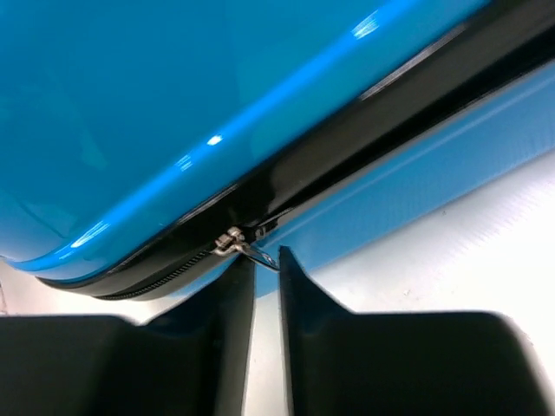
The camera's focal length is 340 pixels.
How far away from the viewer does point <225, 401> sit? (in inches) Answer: Estimated at 3 in.
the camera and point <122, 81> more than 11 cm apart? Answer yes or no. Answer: No.
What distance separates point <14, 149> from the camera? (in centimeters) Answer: I'd say 8 cm.
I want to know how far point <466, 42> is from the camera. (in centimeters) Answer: I'd estimate 9 cm.
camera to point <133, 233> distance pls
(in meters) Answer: Roughly 0.11 m.
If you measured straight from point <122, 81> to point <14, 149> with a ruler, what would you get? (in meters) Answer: It comes to 0.03 m.
